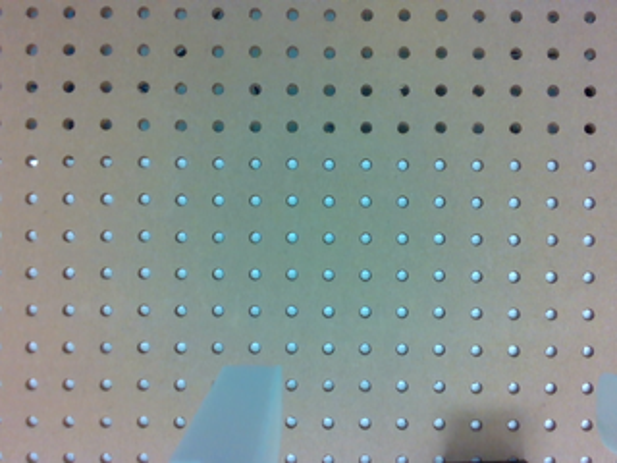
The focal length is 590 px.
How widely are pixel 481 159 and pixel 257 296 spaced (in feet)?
0.582

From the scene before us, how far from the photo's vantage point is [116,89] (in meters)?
0.400

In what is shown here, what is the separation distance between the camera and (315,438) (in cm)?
40.0

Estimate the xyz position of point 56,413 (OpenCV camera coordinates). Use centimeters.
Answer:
(-16.9, 12.3, 39.9)

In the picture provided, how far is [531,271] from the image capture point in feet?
1.317

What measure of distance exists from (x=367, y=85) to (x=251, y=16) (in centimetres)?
9.2

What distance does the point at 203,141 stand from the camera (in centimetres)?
40.0

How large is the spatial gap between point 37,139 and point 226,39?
0.143 m

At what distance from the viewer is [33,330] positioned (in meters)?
0.399

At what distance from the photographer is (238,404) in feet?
0.411

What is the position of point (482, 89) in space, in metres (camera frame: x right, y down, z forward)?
(0.118, -0.096, 0.404)

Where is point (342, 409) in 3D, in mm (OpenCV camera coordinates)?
(22, 121, 400)

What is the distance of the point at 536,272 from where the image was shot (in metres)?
0.402

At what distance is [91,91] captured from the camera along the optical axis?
400mm

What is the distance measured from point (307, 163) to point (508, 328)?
17.6 centimetres

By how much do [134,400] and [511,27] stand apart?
35.7cm

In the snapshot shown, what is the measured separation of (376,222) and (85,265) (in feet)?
0.650

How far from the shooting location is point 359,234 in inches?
15.76
